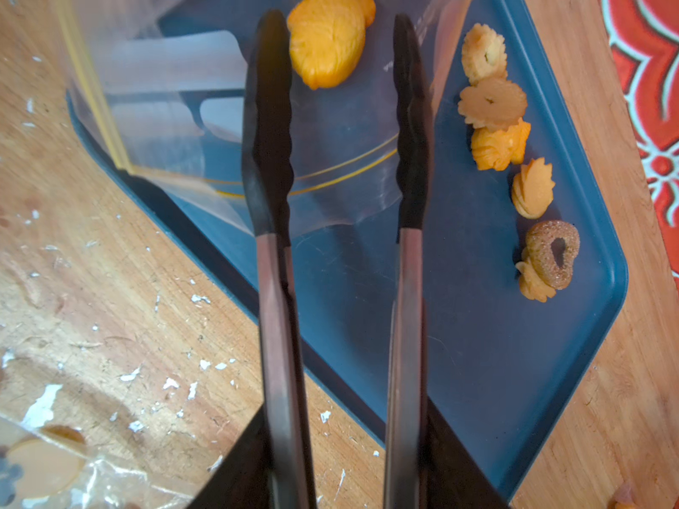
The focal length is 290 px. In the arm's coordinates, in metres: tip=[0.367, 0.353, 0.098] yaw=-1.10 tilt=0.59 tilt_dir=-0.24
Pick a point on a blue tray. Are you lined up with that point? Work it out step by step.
Blue tray: pixel (510, 348)
Spot straight below the gripper: (296, 337)
Error right in the picture ≈ 0.181 m
Error up in the picture ≈ -0.032 m
Picture right, in the arm's axes = (cos(yaw), sin(yaw)) = (cos(-1.10), sin(-1.10)) = (0.454, -0.891)
Picture up, in the arm's axes = (-sin(yaw), cos(yaw)) = (0.891, 0.454)
Move = error right × picture right + error up × picture up = 0.181 × (0.454, -0.891) + (-0.032) × (0.891, 0.454) = (0.054, -0.176) m
Target = tip + move = (0.367, 0.353) + (0.054, -0.176) = (0.421, 0.177) m
Distance to move = √(0.054² + (-0.176)²) = 0.184 m
Lined up (within 0.02 m)? 0.184 ≥ 0.02, so no
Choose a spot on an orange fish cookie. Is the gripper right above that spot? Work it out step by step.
Orange fish cookie: pixel (326, 23)
Spot straight below the gripper: (296, 337)
Error right in the picture ≈ 0.008 m
Error up in the picture ≈ 0.151 m
Picture right, in the arm's axes = (cos(yaw), sin(yaw)) = (cos(-1.10), sin(-1.10)) = (0.454, -0.891)
Picture up, in the arm's axes = (-sin(yaw), cos(yaw)) = (0.891, 0.454)
Move = error right × picture right + error up × picture up = 0.008 × (0.454, -0.891) + 0.151 × (0.891, 0.454) = (0.138, 0.061) m
Target = tip + move = (0.367, 0.353) + (0.138, 0.061) = (0.505, 0.414) m
Distance to move = √(0.138² + 0.061²) = 0.151 m
Lined up (within 0.02 m)? 0.151 ≥ 0.02, so no
